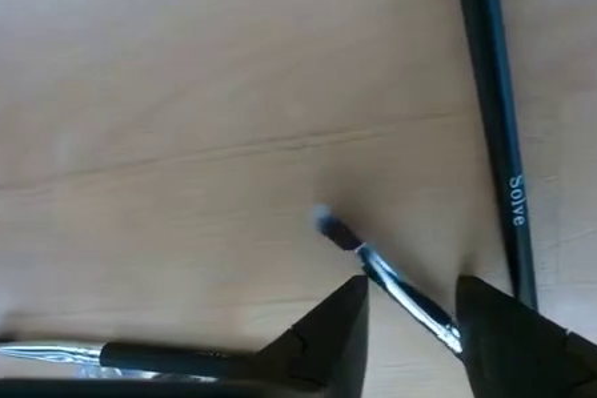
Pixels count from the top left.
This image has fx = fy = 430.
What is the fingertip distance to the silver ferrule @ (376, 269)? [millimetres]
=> Distance from the fingertips to the silver ferrule @ (376, 269): 8 mm.
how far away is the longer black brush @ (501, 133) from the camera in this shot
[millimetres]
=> Measured from the camera, the longer black brush @ (501, 133) is 86 mm away.
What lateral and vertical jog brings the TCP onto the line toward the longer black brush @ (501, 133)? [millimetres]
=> Before approaching the longer black brush @ (501, 133), the arm must first move 18 mm to the right and 42 mm up.
